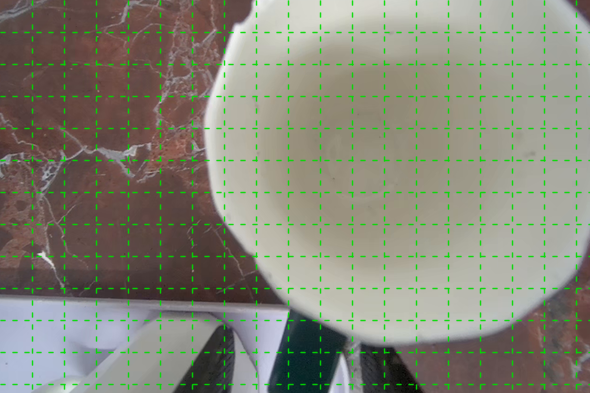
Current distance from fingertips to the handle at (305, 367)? 0.013 m.
